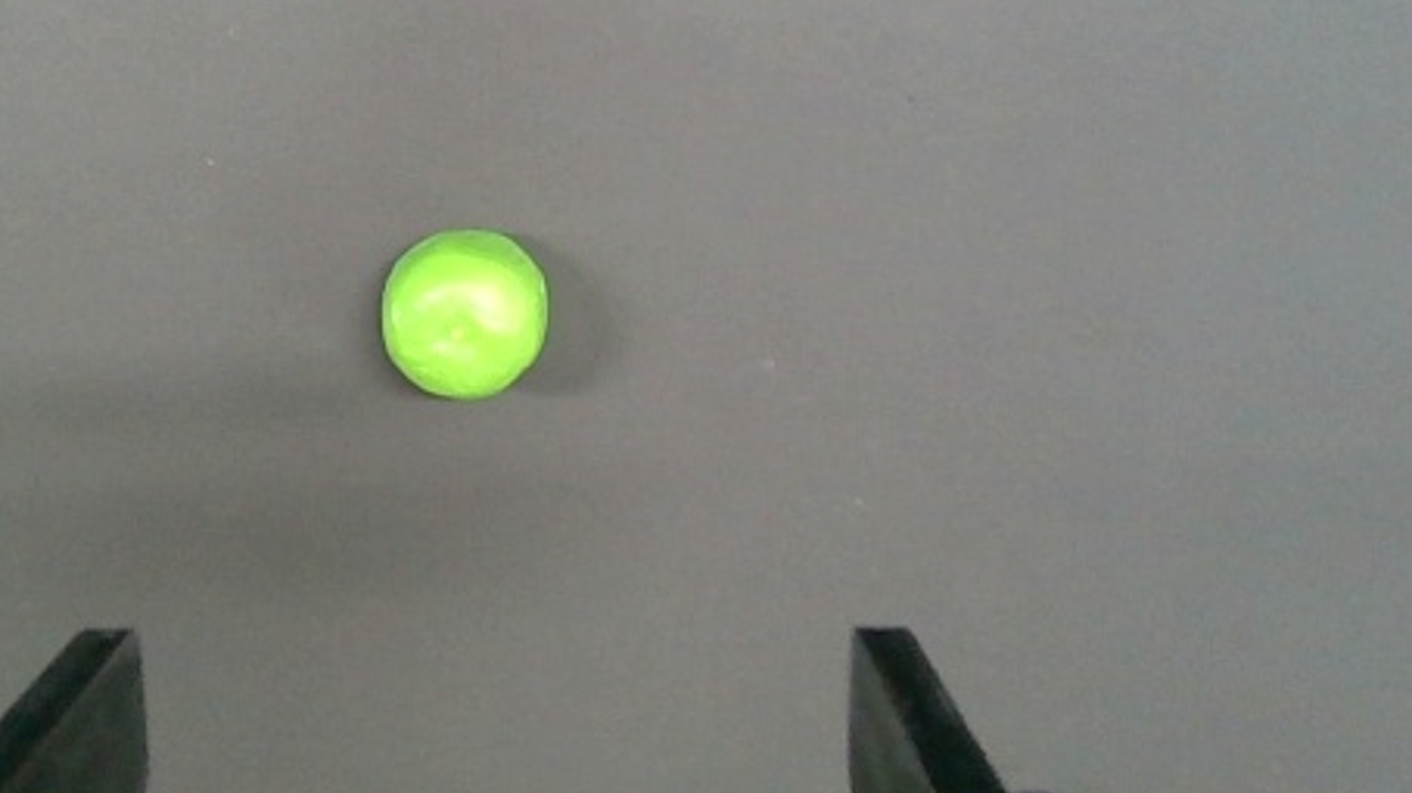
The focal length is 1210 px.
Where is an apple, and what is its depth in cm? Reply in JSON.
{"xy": [468, 312], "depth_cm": 53.6}
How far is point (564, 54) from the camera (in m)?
0.584
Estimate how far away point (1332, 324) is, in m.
0.604
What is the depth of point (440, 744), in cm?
64.9
